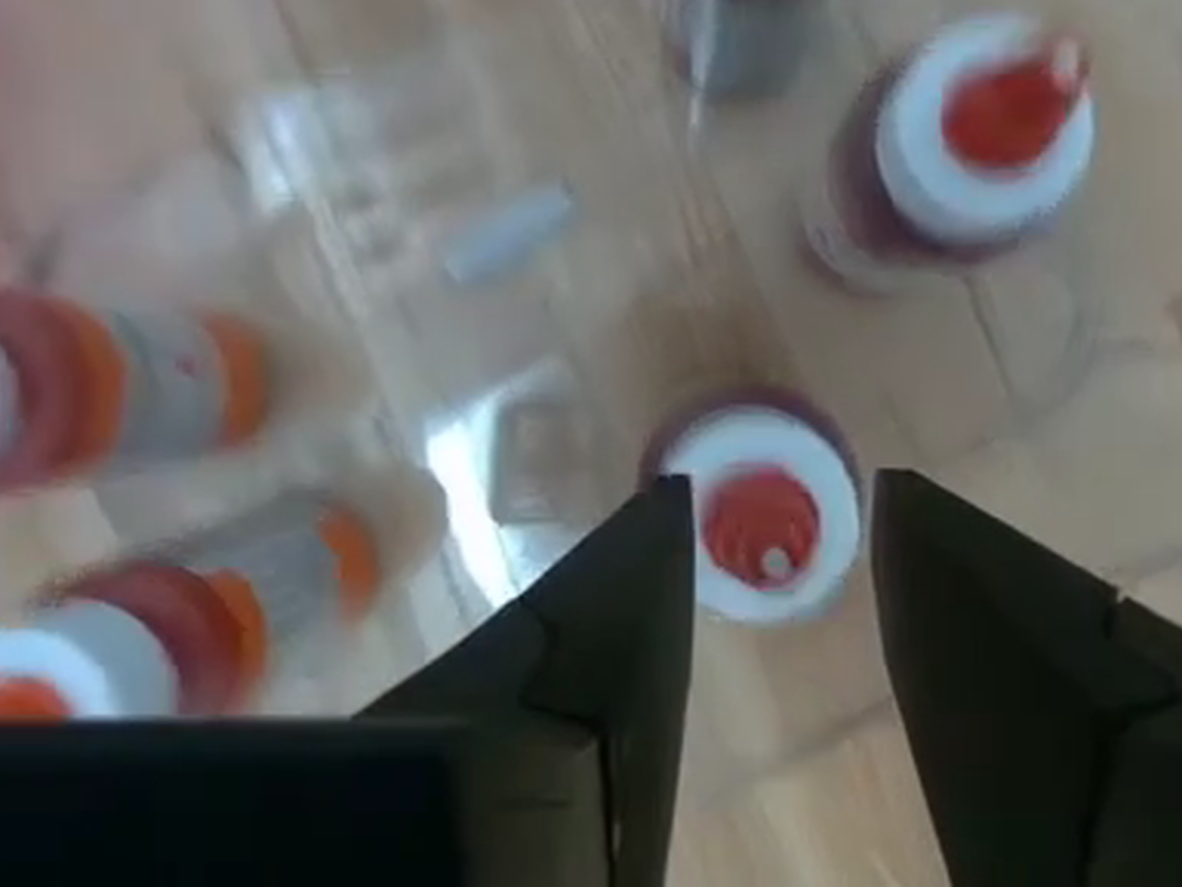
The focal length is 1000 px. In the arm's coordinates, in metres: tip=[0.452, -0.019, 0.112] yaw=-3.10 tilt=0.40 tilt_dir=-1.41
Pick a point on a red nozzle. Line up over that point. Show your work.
Red nozzle: pixel (1014, 103)
Going straight down, the gripper lands at: (791, 509)
Gap right in the image ≈ 0.030 m
Gap up in the image ≈ 0.051 m
Image right, in the arm's axes = (cos(yaw), sin(yaw)) = (cos(-3.10), sin(-3.10)) = (-0.999, -0.042)
Image up, in the arm's axes = (-sin(yaw), cos(yaw)) = (0.042, -0.999)
Move = gap right · image right + gap up · image up = 0.030 · (-0.999, -0.042) + 0.051 · (0.042, -0.999) = (-0.028, -0.052) m
Goal = tip + move = (0.452, -0.019) + (-0.028, -0.052) = (0.424, -0.071) m
Distance to move = √((-0.028)² + (-0.052)²) = 0.059 m
Lined up already (within 0.02 m)? 0.059 ≥ 0.02, so no
